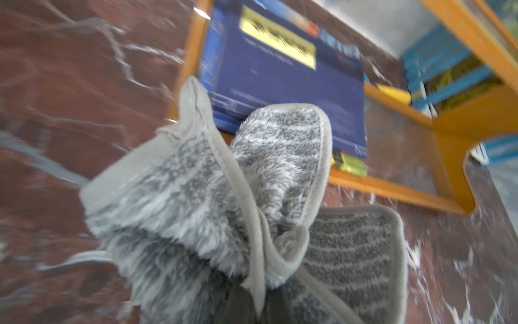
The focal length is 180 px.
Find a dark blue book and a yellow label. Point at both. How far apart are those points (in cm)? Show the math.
Dark blue book: pixel (265, 63), depth ≈ 18.2 cm
Yellow label: pixel (259, 27), depth ≈ 19.1 cm
Gap across the image ≈ 4.0 cm
Depth gap = 19.1 - 18.2 = 0.9 cm
Straight-line distance = √(gap across the image² + depth gap²) = √(4.0² + 0.9²) = 4.1 cm
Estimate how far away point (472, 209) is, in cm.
31.0
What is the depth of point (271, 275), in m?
0.067
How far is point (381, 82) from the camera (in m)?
0.394
